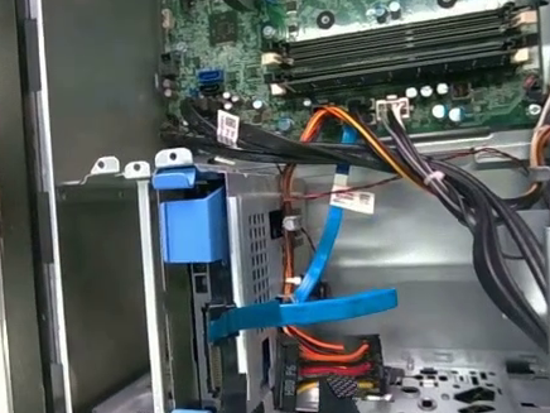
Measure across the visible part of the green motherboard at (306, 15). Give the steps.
True span ≈ 24.1 cm
Endpoints: (162, 15), (535, 15)
Span in pixels = 535 - 162 = 373 px
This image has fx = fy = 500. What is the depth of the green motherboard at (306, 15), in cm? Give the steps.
Depth = focal length · true span / span in pixels = 500 · 24.1 / 373 = 32.3 cm
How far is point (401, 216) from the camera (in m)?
0.334
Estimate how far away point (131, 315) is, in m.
0.308
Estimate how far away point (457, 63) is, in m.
0.286
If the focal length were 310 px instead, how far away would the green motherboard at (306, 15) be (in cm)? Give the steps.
Depth = focal length · true span / span in pixels = 310 · 24.1 / 373 = 20.0 cm
